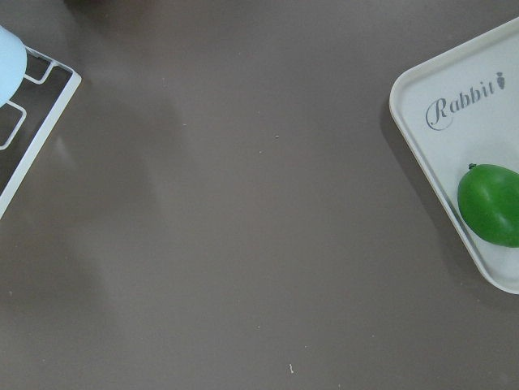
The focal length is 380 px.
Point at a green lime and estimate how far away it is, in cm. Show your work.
Pixel: (491, 204)
Endpoints: (488, 164), (488, 241)
Size in pixels = 241 - 164 = 77 px
Physical size ≈ 6.3 cm
Depth = focal length · physical size / size in pixels = 380 · 6.3 / 77 = 31.1 cm
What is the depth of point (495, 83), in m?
0.353
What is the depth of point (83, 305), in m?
0.342
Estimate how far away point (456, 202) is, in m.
0.338
